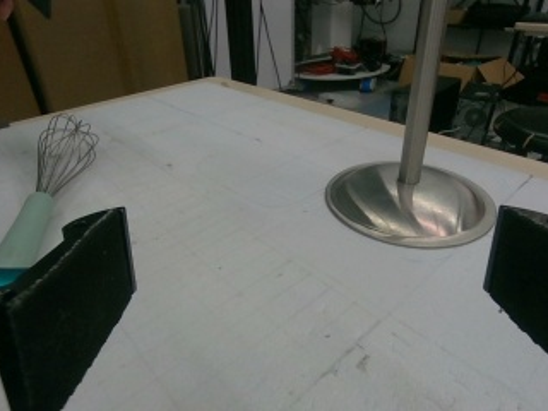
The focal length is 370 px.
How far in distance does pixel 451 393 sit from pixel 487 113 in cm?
176.1

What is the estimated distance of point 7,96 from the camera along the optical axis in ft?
5.542

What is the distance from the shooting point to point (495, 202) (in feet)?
1.105

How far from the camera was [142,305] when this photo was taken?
0.805 ft

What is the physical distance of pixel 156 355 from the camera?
8.36 inches

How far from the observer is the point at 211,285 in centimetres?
26.0

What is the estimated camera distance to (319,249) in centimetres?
28.8

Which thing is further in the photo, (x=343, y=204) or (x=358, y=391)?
(x=343, y=204)

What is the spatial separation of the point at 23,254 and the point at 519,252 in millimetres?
301

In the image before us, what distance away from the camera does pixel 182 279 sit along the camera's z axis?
26.5 centimetres

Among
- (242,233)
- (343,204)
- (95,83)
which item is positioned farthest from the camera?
(95,83)

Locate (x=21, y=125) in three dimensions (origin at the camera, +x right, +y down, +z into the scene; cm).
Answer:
(-39.1, -12.3, 56.6)

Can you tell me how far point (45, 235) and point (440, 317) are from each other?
0.317 m

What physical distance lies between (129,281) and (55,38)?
196.4 cm

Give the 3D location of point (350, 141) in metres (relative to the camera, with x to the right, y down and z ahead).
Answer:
(0.095, -0.080, 0.466)

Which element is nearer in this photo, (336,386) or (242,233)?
(336,386)

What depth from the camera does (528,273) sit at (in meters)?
0.080

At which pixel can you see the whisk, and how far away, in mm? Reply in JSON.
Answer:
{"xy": [35, 209], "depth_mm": 308}
